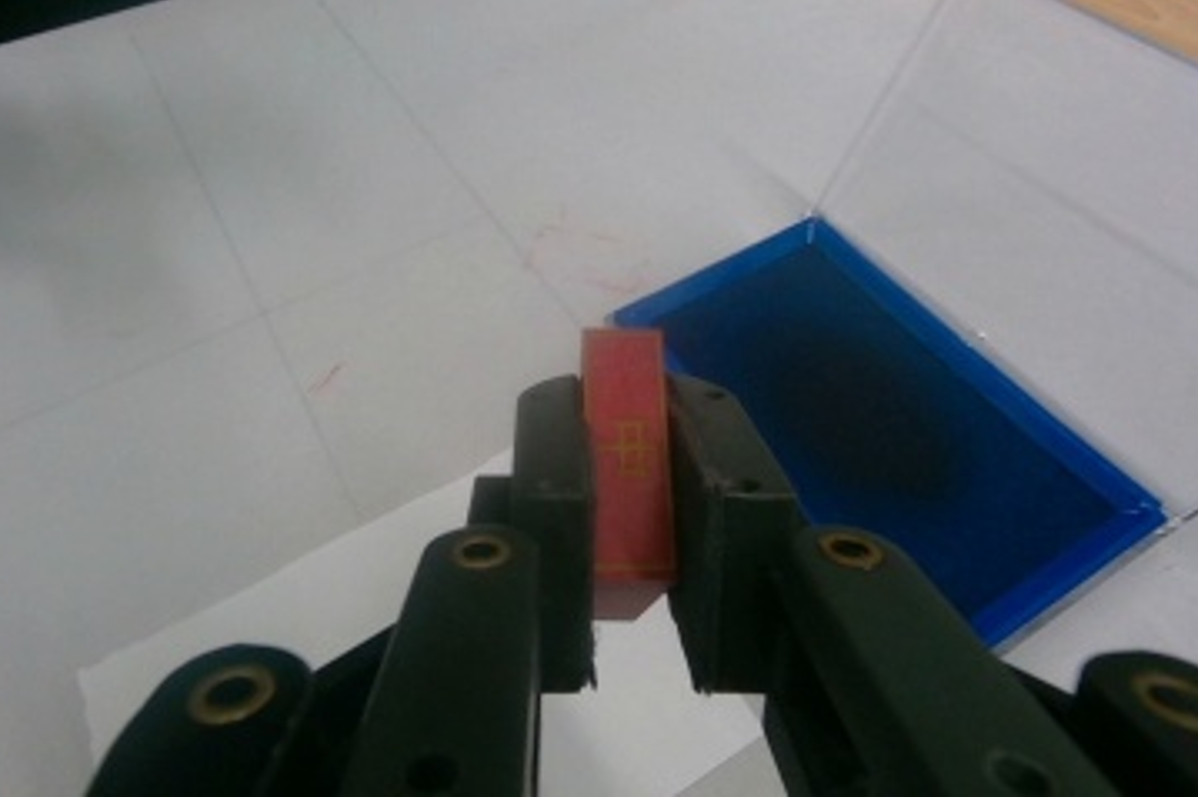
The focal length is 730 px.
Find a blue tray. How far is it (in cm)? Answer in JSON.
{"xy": [929, 455], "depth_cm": 19.5}
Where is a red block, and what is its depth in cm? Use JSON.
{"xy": [622, 355], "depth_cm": 10.3}
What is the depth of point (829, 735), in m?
0.062
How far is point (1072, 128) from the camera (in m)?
0.290
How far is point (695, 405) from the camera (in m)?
0.096
